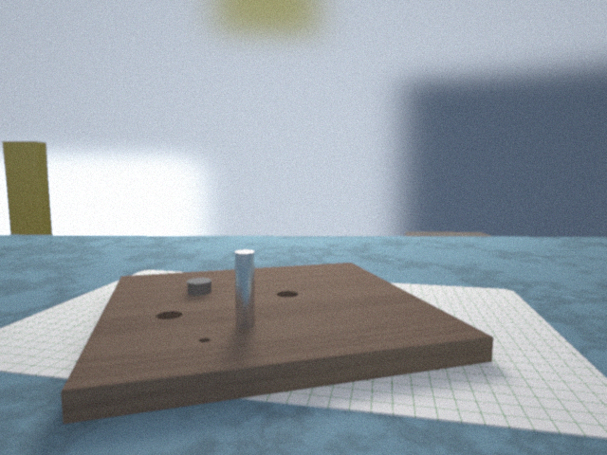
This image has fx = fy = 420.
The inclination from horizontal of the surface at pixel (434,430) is 0°.
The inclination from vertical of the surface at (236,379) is 0°.
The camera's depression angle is 8°.
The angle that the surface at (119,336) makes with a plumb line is 90°.
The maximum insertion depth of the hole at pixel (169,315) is 0.2 inches.
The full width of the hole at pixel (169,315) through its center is 0.6 inches.
